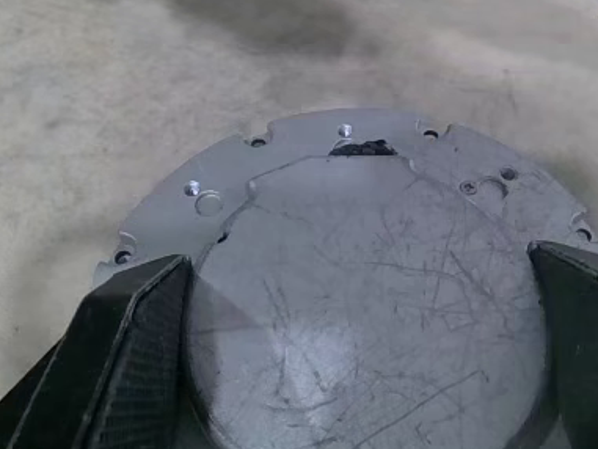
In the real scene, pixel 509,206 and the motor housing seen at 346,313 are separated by 0.04 m, point to point.
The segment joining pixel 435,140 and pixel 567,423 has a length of 0.06 m.
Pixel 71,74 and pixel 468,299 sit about 0.13 m from each other.
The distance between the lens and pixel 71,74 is 0.18 m.
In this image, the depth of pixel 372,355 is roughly 0.09 m.
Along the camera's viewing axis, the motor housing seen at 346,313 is 0.10 m out.
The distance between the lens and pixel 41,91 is 0.17 m.
